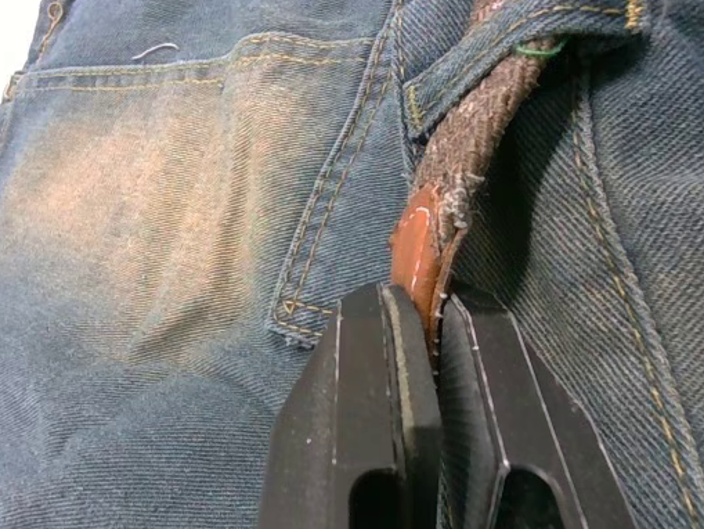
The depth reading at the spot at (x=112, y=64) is 214 millimetres.
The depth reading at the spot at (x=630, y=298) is 84 millimetres.
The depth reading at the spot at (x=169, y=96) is 192 millimetres.
